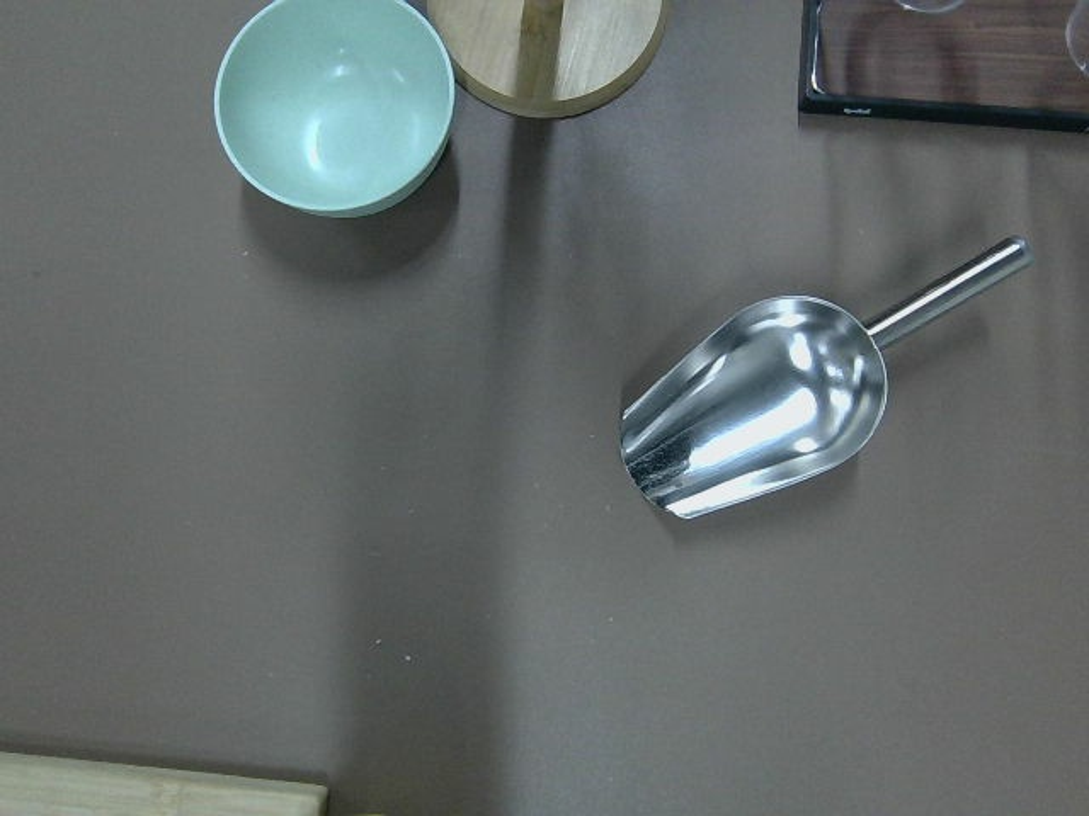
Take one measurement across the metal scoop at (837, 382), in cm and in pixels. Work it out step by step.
Actual span ≈ 8.7 cm
Edges: (803, 296), (863, 446)
Span in pixels = √((863 − 803)² + (446 − 296)²) = 162 px
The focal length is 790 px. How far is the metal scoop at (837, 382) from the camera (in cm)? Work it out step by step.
Distance from the camera = focal length × actual span ÷ span in pixels = 790 × 8.7 ÷ 162 = 42.4 cm
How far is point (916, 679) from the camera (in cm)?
43.8
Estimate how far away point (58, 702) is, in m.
0.452
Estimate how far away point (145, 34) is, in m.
0.506
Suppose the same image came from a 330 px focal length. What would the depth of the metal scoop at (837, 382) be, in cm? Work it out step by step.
Distance from the camera = focal length × actual span ÷ span in pixels = 330 × 8.7 ÷ 162 = 17.7 cm
